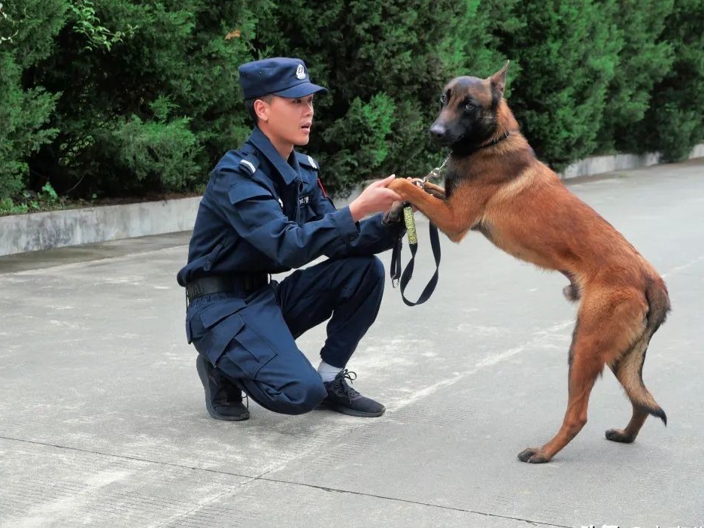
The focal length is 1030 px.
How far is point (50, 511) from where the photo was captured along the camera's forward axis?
366 centimetres

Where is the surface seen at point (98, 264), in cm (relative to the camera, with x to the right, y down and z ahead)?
(-225, 0, 912)

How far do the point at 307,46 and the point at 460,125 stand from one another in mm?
9578

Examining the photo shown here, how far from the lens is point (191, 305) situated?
4798 millimetres

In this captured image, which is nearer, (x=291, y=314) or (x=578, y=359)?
(x=578, y=359)

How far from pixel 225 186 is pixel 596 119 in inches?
599

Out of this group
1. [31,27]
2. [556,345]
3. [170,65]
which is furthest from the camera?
[170,65]

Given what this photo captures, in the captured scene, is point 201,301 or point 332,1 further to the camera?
point 332,1

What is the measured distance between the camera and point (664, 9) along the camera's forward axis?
21956 millimetres

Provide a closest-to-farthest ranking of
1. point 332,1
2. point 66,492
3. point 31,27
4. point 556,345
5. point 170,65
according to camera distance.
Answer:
point 66,492
point 556,345
point 31,27
point 170,65
point 332,1

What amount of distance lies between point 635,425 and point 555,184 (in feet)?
3.64

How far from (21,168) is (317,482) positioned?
22.3 ft

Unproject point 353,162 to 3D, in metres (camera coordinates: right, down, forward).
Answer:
(0.01, -1.32, 13.26)

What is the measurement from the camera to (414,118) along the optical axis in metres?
13.8

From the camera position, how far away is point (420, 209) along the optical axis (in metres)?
4.35

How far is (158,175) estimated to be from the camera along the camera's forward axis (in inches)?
435

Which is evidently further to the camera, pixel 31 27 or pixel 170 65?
pixel 170 65

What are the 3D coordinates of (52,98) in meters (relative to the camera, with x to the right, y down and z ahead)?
(-2.86, -1.58, 9.77)

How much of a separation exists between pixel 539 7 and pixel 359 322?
1361 cm

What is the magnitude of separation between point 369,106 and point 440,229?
8.87 m

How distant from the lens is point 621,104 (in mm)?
20059

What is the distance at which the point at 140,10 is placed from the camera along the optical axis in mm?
10072

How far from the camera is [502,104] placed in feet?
14.5
